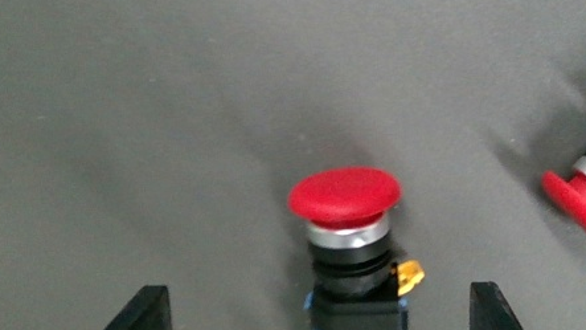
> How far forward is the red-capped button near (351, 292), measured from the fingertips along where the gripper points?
6 millimetres.
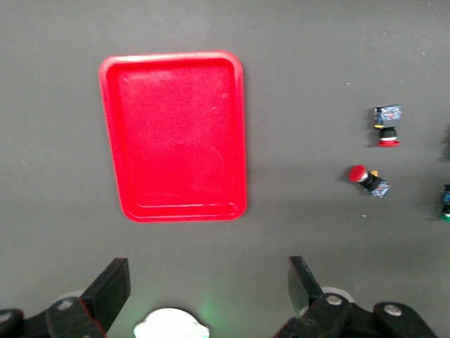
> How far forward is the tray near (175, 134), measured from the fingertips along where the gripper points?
395 millimetres.
